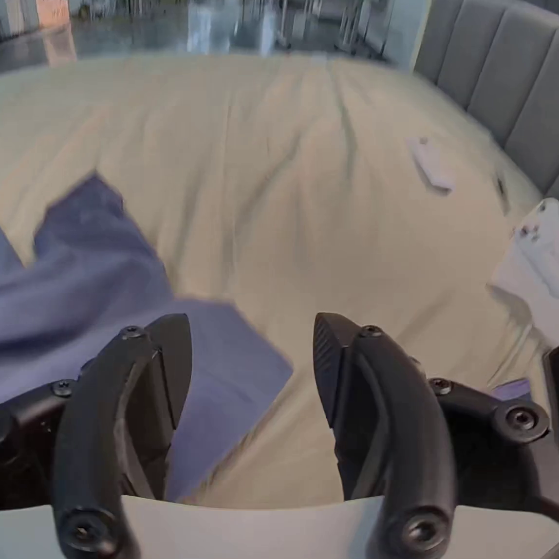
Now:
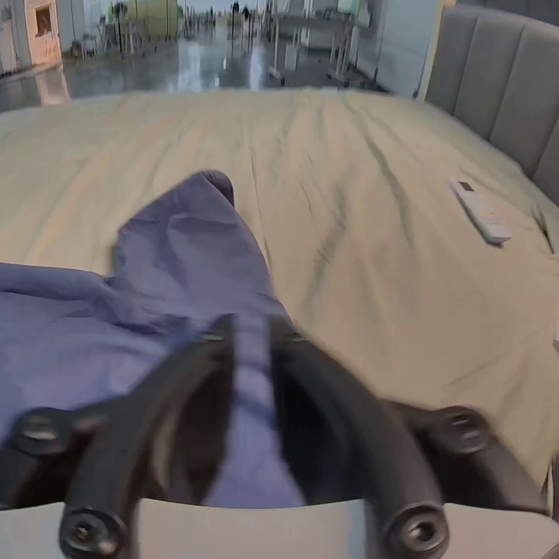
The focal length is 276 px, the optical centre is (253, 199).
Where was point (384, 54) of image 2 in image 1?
[392, 28]
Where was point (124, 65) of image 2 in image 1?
[132, 27]
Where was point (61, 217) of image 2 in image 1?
[69, 151]
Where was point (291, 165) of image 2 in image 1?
[260, 115]
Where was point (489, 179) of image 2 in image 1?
[453, 141]
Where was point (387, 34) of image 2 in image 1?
[396, 8]
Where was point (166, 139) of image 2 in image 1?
[160, 93]
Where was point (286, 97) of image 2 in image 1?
[274, 62]
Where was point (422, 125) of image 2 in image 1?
[399, 93]
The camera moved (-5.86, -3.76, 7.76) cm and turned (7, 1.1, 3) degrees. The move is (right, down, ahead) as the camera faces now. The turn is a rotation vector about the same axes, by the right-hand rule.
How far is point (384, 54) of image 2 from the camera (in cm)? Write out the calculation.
In image 1: (392, 28)
Lens distortion: too large to triangulate
Depth ≈ 265.0 cm
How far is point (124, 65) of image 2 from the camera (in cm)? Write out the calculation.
In image 1: (132, 27)
Lens distortion: too large to triangulate
Depth ≈ 376.5 cm
